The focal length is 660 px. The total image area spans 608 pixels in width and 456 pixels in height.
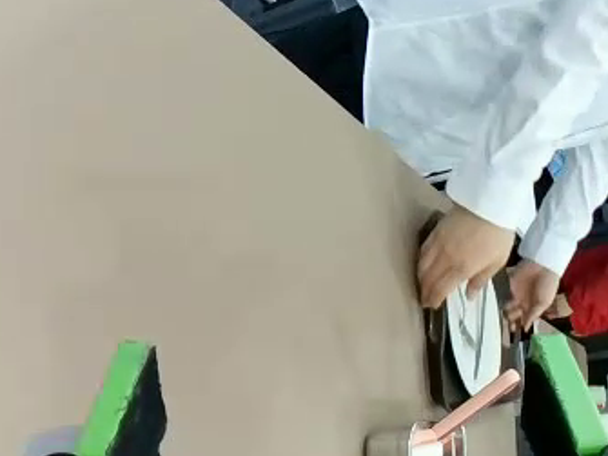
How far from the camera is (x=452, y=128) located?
36.73 inches

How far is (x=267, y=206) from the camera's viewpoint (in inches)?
22.81

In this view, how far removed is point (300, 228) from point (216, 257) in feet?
0.435

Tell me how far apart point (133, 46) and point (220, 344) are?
0.228 meters

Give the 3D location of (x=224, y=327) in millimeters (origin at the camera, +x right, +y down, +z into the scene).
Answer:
(-61, 77, 498)

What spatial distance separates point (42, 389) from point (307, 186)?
362mm

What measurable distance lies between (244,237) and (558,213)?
653 mm

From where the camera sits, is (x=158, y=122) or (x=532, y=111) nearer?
(x=158, y=122)

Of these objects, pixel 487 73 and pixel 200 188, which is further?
pixel 487 73

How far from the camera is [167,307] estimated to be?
44.8 centimetres

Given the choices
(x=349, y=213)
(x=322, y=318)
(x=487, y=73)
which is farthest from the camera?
(x=487, y=73)

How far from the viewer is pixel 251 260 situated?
1.780 feet

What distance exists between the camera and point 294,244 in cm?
60.7

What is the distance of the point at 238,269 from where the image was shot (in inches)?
20.75

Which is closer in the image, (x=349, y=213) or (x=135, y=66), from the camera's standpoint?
(x=135, y=66)

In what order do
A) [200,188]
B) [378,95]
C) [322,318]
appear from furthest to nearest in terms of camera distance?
1. [378,95]
2. [322,318]
3. [200,188]

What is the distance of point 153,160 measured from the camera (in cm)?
45.6

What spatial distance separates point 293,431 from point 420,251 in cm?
39.6

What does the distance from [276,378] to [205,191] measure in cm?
16.9

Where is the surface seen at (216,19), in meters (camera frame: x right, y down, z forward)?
(-0.077, -0.179, 0.546)

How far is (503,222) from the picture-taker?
782mm

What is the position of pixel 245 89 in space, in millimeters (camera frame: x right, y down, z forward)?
(-52, -121, 571)

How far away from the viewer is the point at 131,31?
1.485ft
